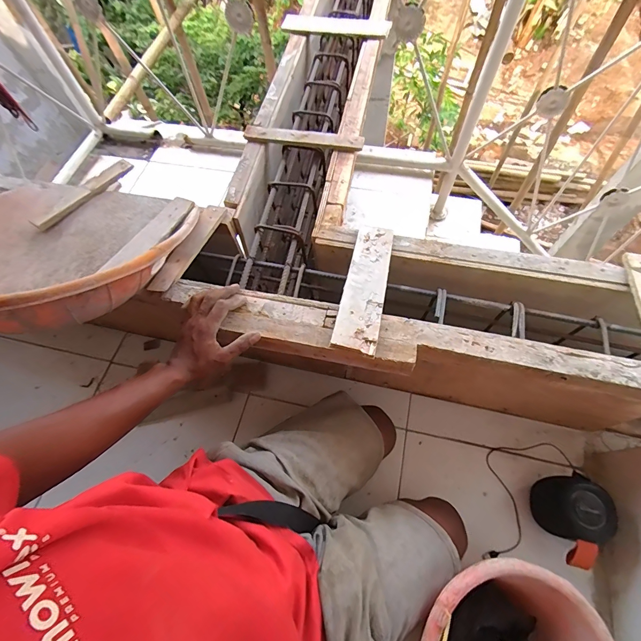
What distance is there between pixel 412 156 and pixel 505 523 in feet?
4.139

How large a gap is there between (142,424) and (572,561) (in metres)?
0.931

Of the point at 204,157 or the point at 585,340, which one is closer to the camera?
the point at 585,340

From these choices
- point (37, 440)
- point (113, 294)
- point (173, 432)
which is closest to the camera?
point (37, 440)

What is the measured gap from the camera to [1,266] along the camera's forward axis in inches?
24.49

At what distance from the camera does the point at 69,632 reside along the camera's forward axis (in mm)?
181

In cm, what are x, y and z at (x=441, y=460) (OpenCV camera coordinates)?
(27.8, 32.3, 79.9)

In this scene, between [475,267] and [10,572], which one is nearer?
[10,572]

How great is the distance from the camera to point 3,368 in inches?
37.14

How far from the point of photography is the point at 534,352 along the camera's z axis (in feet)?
1.783

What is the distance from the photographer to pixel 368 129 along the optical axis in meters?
2.456

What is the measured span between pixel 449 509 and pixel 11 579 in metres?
0.684

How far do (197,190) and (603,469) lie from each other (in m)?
1.703

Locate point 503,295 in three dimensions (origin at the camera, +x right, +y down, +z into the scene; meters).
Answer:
(0.363, -0.049, 0.688)

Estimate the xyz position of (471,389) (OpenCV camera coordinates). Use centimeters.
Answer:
(32.9, 15.1, 75.6)

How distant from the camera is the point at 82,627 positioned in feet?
0.612

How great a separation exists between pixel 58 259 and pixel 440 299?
72.3cm

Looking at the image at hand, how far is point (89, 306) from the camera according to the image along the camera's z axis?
516mm

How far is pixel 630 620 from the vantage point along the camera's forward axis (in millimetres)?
606

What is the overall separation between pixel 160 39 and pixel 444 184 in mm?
2005

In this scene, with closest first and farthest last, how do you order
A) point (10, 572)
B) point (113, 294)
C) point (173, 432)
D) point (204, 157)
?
point (10, 572)
point (113, 294)
point (173, 432)
point (204, 157)

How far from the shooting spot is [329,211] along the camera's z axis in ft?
2.454

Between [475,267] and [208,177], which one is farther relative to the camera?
[208,177]
